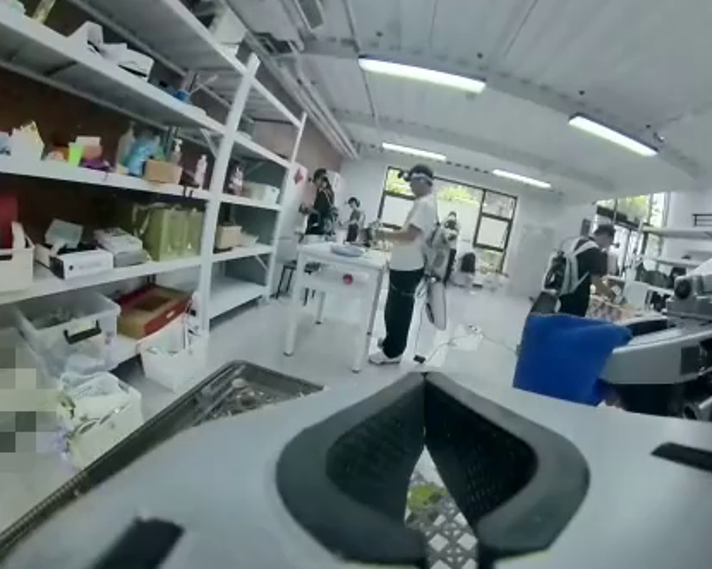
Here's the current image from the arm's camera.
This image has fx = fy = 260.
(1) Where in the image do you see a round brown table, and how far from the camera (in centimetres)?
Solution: There isn't a round brown table in this view.
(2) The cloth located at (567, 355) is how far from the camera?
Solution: The depth is 12 cm.
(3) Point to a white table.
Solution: (343, 259)
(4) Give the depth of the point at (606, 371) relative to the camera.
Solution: About 11 cm.
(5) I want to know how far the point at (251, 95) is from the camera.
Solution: Its depth is about 176 cm.
